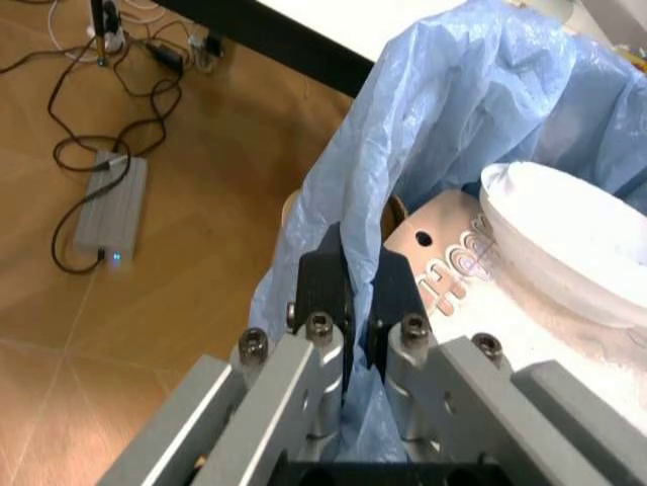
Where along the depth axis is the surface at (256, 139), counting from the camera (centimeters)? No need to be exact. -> 128 centimeters
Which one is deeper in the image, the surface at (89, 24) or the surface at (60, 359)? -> the surface at (89, 24)
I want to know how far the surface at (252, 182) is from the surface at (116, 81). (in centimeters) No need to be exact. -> 54 centimeters
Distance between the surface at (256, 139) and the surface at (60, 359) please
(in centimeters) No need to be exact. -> 82 centimeters
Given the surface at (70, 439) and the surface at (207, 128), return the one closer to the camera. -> the surface at (70, 439)
